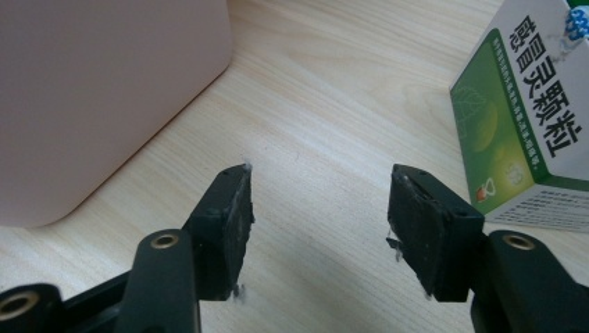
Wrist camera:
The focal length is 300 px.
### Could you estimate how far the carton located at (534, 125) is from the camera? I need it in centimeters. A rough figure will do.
11 centimeters

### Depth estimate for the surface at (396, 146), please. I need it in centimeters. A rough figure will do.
16 centimeters

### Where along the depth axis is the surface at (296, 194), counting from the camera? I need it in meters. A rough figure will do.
0.15 meters

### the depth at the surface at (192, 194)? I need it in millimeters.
144 millimeters

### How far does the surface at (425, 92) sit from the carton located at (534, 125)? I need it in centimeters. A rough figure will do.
8 centimeters

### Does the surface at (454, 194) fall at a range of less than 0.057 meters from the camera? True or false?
false

